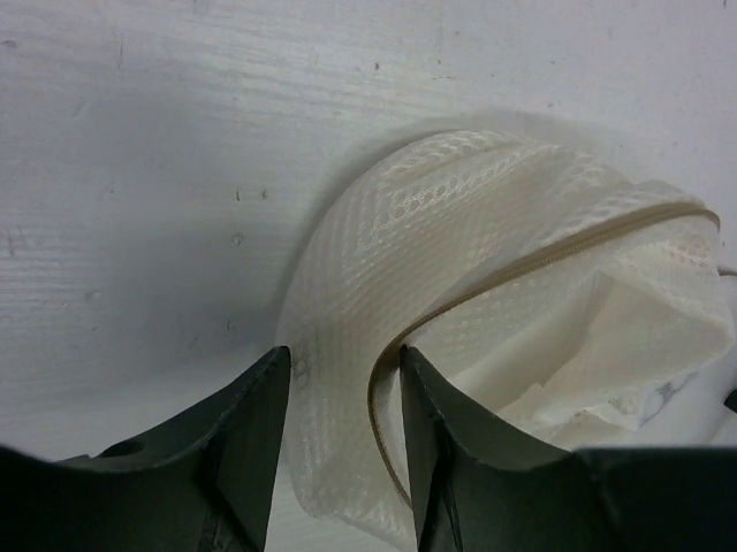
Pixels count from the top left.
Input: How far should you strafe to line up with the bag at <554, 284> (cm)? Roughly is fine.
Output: right by 7 centimetres
